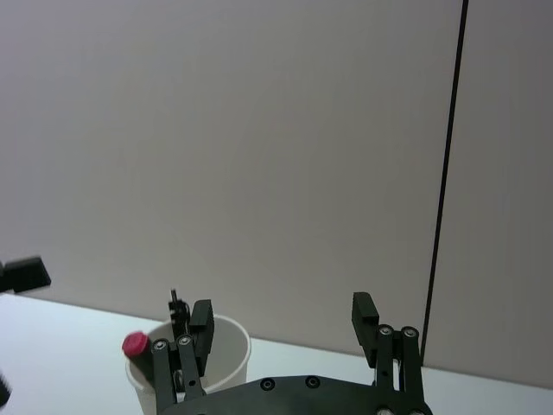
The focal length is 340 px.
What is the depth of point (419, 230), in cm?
32.5
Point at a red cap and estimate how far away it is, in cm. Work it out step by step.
Pixel: (134, 345)
Endpoints: (130, 333), (141, 355)
Apparent size = √((141 − 130)² + (355 − 333)²) = 25 px
Actual size ≈ 1.5 cm
Distance = focal length × actual size / apparent size = 340 × 1.5 / 25 = 20.4 cm
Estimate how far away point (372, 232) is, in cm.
34.1
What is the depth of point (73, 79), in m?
0.396
